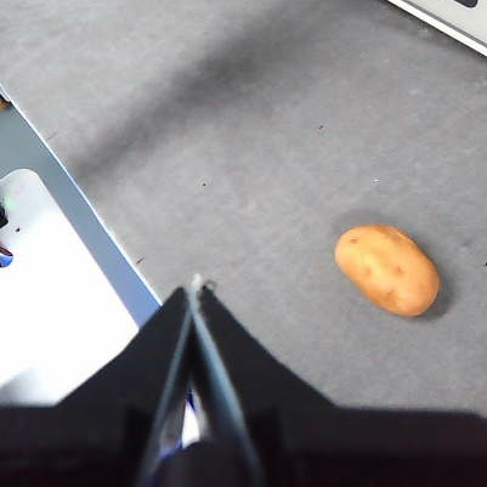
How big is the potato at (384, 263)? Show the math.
Real span ≈ 8.8 cm
Opposite edges: (352, 229), (426, 309)
Span in pixels = sqrt((426 - 352)^2 + (309 - 229)^2) = 109 px
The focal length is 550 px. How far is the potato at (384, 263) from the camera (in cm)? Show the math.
Depth = focal length * real span / span in pixels = 550 * 8.8 / 109 = 44.4 cm
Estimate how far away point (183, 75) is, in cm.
68.9
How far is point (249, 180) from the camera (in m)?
0.591
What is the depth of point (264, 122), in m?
0.625
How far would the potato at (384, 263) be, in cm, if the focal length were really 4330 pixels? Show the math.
Depth = focal length * real span / span in pixels = 4330 * 8.8 / 109 = 349.6 cm
